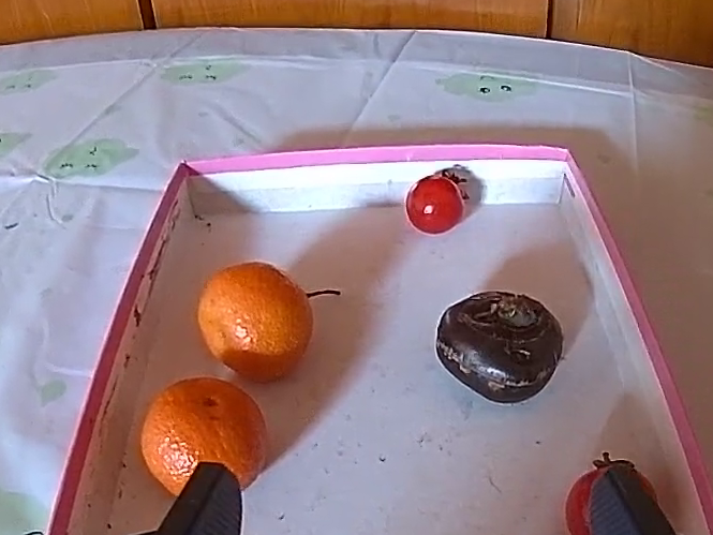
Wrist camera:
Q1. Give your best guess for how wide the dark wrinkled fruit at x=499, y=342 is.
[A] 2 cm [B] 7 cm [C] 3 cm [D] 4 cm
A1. D

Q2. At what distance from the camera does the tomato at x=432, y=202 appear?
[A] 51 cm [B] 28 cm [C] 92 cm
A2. B

